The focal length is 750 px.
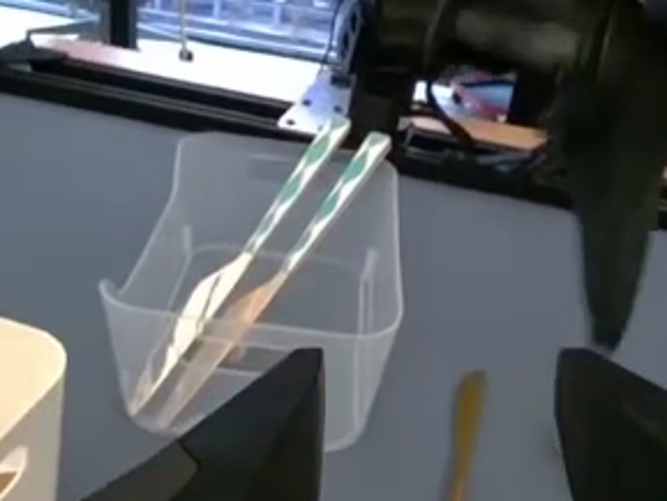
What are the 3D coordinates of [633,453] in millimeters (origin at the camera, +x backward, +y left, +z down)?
(-80, -33, 22)

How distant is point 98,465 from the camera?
0.35 meters

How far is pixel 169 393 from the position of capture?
359mm

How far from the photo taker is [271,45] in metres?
3.44

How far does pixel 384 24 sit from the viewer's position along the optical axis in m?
0.58

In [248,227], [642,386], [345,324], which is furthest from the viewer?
[248,227]

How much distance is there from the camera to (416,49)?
592mm

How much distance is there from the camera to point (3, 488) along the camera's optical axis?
0.28 meters

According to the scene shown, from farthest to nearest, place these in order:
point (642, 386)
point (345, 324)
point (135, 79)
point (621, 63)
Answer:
point (135, 79) → point (345, 324) → point (621, 63) → point (642, 386)

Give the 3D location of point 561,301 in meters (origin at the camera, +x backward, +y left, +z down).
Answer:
(-0.516, -0.160, 0.036)

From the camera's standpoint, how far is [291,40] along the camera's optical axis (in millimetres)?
3449

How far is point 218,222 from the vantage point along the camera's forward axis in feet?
1.67

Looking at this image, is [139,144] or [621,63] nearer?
[621,63]

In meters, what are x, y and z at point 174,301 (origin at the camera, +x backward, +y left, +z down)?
(-0.463, 0.097, 0.031)

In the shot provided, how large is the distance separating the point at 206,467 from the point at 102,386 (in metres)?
0.35

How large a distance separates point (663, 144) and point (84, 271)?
1.232 feet

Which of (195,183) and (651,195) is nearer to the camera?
(651,195)

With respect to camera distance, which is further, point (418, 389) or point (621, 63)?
point (418, 389)

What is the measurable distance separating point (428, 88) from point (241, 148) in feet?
1.02

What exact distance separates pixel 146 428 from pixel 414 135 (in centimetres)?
39.5

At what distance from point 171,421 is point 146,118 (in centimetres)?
38.3

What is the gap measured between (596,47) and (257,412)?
0.17 m

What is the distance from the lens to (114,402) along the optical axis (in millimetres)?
389
